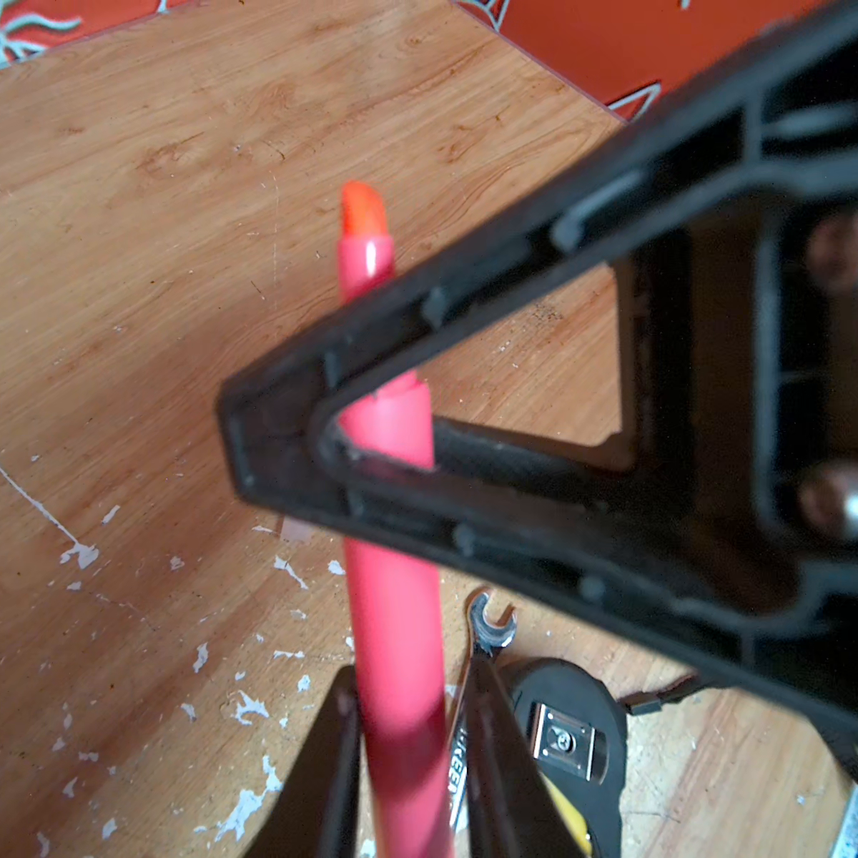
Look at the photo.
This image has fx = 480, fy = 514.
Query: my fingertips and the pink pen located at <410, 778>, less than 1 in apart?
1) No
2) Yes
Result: 2) Yes
